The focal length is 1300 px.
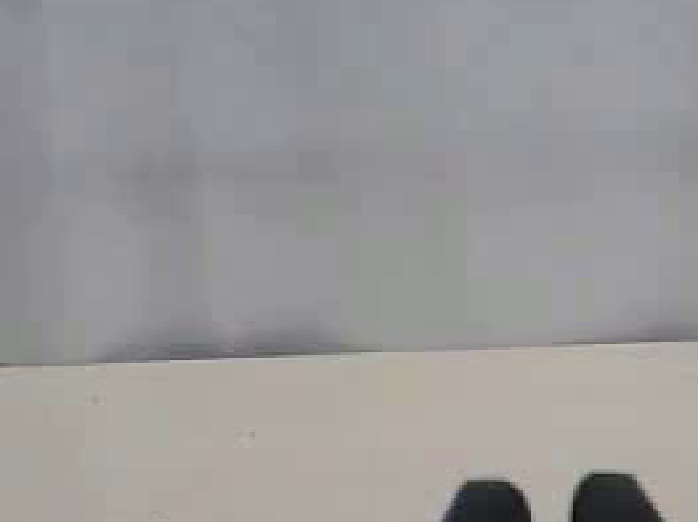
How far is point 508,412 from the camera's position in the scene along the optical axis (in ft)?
2.126

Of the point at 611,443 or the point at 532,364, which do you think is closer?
the point at 611,443

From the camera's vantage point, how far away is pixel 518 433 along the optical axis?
624 millimetres

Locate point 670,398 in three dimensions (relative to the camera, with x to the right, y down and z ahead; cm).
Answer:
(16.1, 7.0, 64.5)

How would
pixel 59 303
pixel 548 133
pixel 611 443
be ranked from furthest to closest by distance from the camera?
pixel 59 303, pixel 548 133, pixel 611 443

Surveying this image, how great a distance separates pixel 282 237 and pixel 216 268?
41 mm

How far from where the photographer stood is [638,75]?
657mm

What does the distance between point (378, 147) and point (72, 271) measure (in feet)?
0.595

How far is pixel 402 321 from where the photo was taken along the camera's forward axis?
723mm

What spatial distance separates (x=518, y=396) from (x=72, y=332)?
0.829ft

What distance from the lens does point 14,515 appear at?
598 mm

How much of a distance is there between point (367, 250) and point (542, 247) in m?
0.095

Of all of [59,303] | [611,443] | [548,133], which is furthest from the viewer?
[59,303]

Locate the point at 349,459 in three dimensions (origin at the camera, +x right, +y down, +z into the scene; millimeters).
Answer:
(0, 93, 617)

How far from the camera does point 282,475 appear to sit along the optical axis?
606 millimetres

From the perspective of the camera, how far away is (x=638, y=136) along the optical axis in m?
0.670

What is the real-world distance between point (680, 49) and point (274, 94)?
209mm

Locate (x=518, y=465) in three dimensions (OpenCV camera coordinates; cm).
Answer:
(7.8, 9.4, 59.8)

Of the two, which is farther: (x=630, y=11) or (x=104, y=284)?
(x=104, y=284)

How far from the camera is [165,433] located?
65.8cm

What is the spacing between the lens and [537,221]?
0.693 m

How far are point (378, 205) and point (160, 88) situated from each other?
12.6 centimetres
